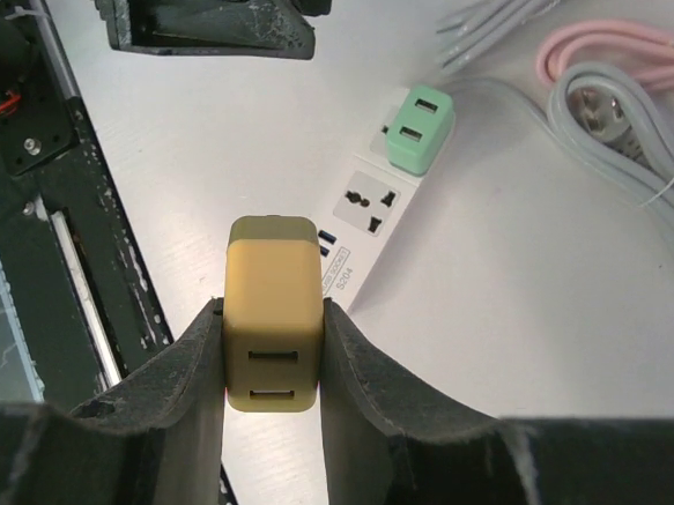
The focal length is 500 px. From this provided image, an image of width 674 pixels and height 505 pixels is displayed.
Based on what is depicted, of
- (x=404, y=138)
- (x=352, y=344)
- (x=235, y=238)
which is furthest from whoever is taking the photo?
(x=404, y=138)

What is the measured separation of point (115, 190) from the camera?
393mm

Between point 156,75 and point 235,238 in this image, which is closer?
point 235,238

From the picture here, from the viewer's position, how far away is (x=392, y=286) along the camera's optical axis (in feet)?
1.158

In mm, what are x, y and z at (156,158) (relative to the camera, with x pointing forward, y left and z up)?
(387, 145, 75)

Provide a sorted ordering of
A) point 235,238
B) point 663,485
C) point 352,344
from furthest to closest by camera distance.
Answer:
point 235,238, point 352,344, point 663,485

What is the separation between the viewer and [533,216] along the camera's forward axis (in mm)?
345

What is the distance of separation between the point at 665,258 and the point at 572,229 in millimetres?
55

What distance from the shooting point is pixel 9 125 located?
40.0 cm

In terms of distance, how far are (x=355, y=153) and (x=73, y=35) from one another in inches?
11.07

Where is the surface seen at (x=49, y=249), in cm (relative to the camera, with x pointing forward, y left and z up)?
(38.8, 23.9, 0.3)

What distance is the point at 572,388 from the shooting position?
1.090 ft

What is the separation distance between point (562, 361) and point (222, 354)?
280 millimetres

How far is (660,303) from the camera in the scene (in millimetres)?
330

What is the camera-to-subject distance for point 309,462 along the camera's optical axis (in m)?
0.349

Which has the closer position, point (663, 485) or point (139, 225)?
point (663, 485)

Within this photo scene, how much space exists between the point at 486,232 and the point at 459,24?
137 millimetres

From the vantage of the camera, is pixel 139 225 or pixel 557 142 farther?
pixel 139 225

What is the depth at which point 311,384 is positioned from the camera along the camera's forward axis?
12.9cm

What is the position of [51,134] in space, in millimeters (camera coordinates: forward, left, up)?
(394, 240, 100)

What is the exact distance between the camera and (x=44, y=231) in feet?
1.278

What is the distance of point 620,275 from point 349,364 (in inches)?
11.65

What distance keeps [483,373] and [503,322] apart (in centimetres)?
3.6
